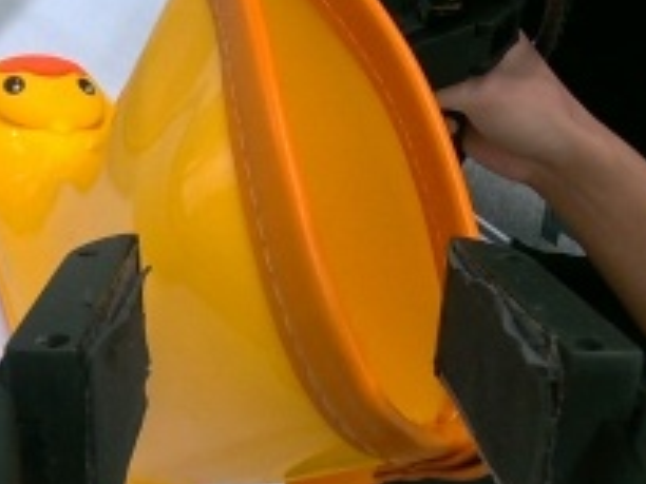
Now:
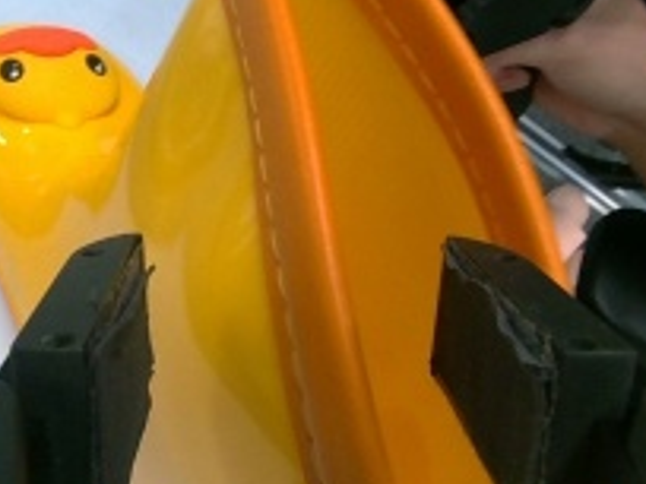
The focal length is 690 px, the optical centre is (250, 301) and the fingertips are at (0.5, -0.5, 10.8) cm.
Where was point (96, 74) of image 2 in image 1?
[86, 93]
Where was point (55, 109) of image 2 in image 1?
[50, 117]
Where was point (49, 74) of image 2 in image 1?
[46, 89]
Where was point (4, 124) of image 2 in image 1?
[4, 131]
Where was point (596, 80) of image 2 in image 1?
[512, 124]
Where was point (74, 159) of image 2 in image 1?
[67, 163]
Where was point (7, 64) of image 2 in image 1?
[11, 80]
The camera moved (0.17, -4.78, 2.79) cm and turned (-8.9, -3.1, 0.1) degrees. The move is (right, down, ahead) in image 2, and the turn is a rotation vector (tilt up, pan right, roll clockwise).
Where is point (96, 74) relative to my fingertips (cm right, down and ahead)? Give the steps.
In image 1: (86, 93)
Lens distortion: small
With the camera's turn undone = (86, 93) rotated by (8.9, 3.1, -0.1) degrees = (116, -27)
Shift in y = -27 - 74 = -101 px
Pixels from centre = -27 - 301 = -328 px
Depth = (focal length · move down - pixels from centre · move ahead) / shift = (690 · (-4.78) - (-328) · 2.79) / (-101) = (-3298.2 - (-915.12)) / (-101) = -2383.08 / (-101) = 23.6 cm
Right of the camera = (x - centre x) · depth / focal length = (96 - 250) · 23.6 / 690 = -5.3 cm
Down from the camera = (y - centre y) · depth / focal length = (74 - 301) · 23.6 / 690 = -7.8 cm
From the fingertips = (right, down, depth) - fingertips = (-5.3, -7.8, 23.6) - (0.5, -0.5, 10.8) = (-5.8, -7.3, 12.8) cm
Between the fingers? no
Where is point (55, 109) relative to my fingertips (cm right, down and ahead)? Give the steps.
In image 1: (50, 117)
Lens distortion: small
With the camera's turn undone = (50, 117) rotated by (8.9, 3.1, -0.1) degrees = (80, 0)
Shift in y = 0 - 109 = -109 px
Pixels from centre = 0 - 301 = -301 px
Depth = (focal length · move down - pixels from centre · move ahead) / shift = (690 · (-4.78) - (-301) · 2.79) / (-109) = (-3298.2 - (-839.79)) / (-109) = -2458.41 / (-109) = 22.6 cm
Right of the camera = (x - centre x) · depth / focal length = (55 - 250) · 22.6 / 690 = -6.4 cm
Down from the camera = (y - centre y) · depth / focal length = (109 - 301) · 22.6 / 690 = -6.3 cm
From the fingertips = (right, down, depth) - fingertips = (-6.4, -6.3, 22.6) - (0.5, -0.5, 10.8) = (-6.9, -5.8, 11.8) cm
Between the fingers? no
